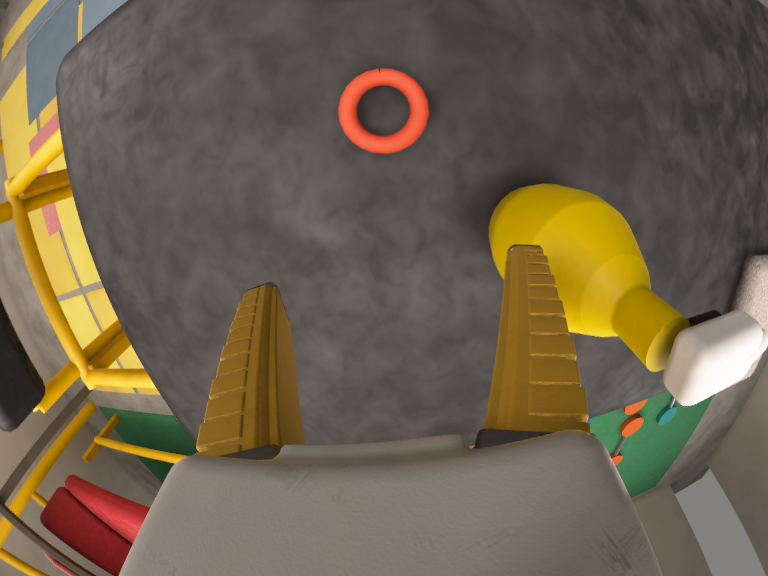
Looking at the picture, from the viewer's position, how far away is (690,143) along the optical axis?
0.745ft

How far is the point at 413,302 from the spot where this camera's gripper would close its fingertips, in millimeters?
163

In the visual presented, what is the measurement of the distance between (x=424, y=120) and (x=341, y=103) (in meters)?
0.072

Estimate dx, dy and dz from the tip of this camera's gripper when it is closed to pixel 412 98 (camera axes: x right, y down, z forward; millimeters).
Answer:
(19, -157, 64)

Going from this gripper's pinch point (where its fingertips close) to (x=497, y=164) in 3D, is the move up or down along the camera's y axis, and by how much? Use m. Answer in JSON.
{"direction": "up", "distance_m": 0.113}

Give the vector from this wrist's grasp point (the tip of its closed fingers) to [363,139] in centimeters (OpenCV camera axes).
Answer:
(-2.2, -12.4, 8.0)

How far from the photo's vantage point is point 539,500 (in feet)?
0.110

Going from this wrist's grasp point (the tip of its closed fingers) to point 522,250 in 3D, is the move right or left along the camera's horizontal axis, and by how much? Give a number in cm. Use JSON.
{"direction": "right", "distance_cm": 6.2}

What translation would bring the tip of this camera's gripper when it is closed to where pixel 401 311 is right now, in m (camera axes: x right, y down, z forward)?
(0.014, 0.025, 0.165)

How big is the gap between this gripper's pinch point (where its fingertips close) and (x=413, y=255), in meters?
0.144

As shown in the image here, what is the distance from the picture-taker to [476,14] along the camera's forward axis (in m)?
0.204

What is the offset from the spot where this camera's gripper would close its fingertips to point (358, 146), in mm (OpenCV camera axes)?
(-27, -125, 96)

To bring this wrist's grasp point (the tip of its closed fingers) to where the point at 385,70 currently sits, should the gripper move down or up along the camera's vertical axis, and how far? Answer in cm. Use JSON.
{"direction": "up", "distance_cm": 18.0}

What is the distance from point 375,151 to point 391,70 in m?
0.073

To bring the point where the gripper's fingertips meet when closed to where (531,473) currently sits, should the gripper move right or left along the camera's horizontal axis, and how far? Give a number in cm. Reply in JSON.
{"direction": "right", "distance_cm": 1.7}

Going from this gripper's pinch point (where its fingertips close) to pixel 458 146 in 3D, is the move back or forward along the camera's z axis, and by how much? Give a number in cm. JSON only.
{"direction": "forward", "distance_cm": 9.3}

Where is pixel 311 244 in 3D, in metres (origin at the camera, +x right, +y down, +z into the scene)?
(-0.071, -0.043, 0.306)

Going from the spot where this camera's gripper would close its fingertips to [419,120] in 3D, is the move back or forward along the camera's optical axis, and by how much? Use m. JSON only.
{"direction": "forward", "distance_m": 0.071}

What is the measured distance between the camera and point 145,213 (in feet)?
0.962

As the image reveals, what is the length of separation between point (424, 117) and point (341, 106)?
0.070 m
